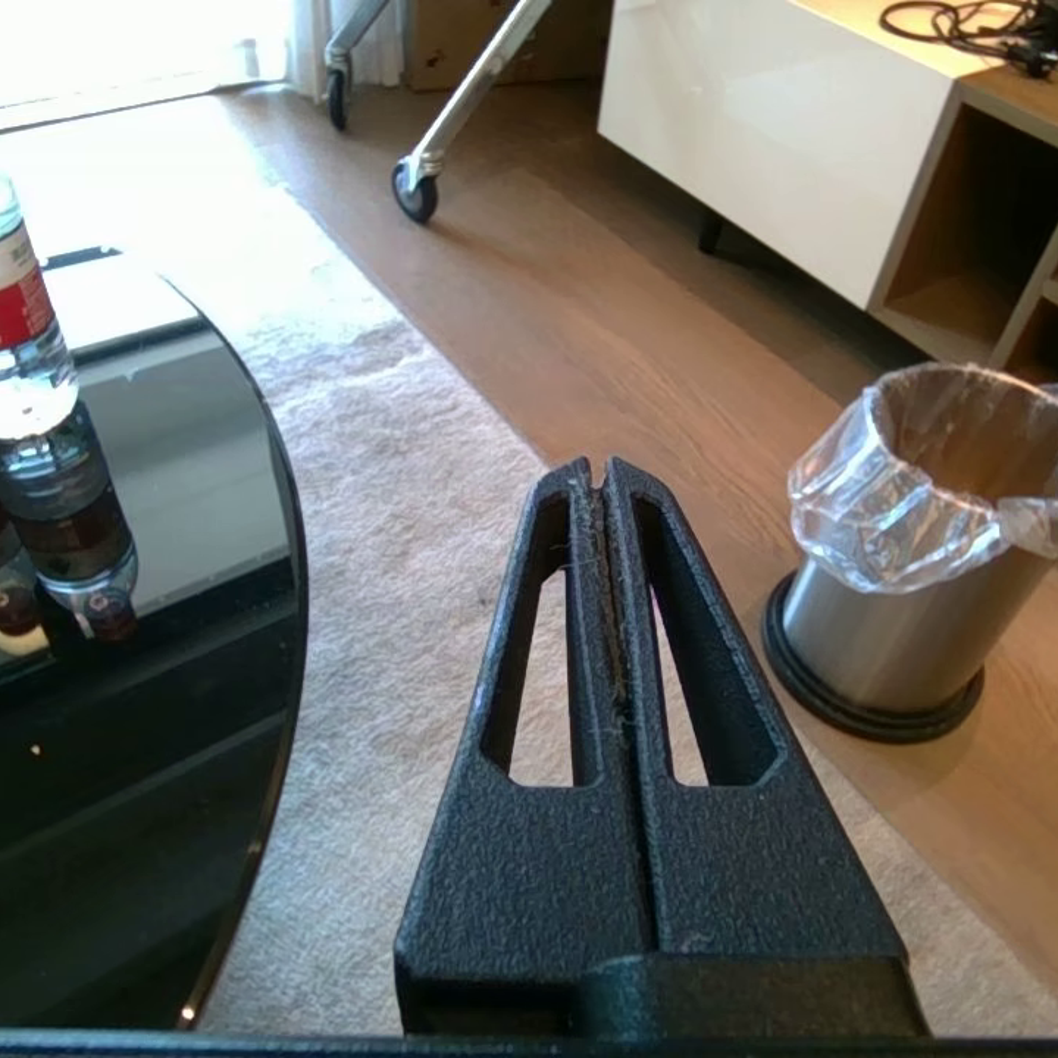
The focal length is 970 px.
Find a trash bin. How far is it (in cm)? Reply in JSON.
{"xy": [908, 509], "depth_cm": 73.6}
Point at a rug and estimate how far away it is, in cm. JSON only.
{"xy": [413, 465], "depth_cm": 117.5}
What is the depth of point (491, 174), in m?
1.716
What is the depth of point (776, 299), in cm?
148.9
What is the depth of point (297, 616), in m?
0.451
